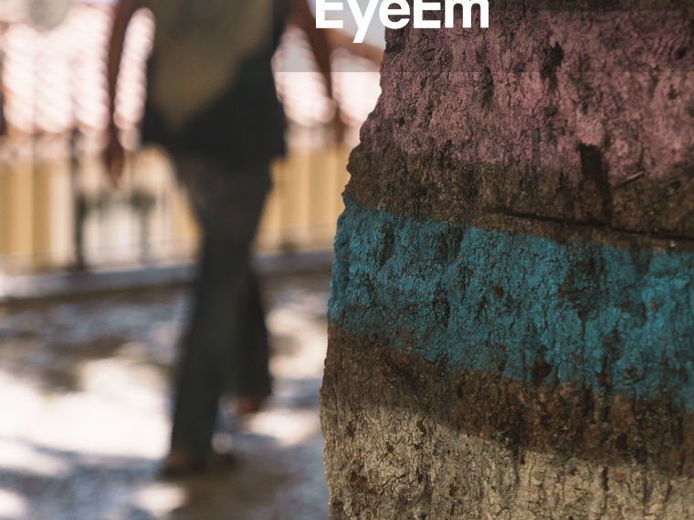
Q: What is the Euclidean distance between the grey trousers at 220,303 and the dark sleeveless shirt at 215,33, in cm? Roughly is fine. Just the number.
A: 73
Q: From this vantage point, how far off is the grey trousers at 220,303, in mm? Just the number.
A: 4758
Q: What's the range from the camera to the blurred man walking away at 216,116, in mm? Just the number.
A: 4746
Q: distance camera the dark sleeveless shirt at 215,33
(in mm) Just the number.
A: 4776
